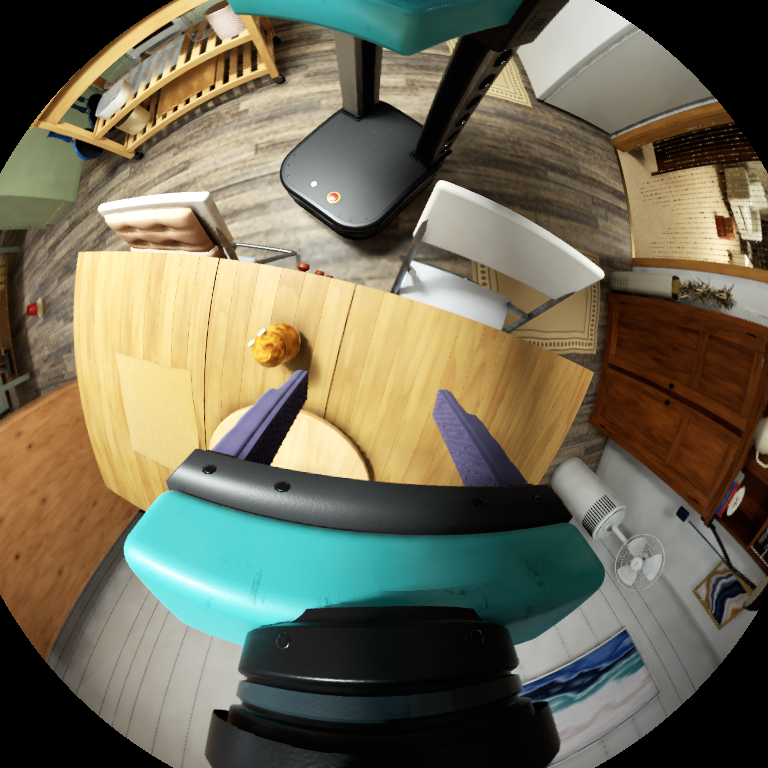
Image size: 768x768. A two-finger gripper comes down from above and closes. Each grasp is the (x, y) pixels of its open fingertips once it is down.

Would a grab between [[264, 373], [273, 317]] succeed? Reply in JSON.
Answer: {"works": true}

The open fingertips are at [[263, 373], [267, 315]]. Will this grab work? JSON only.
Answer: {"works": true}

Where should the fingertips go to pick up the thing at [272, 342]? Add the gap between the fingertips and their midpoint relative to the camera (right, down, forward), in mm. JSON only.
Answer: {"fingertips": [[260, 323], [284, 368]], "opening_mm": 77, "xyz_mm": [-163, -55, 360]}

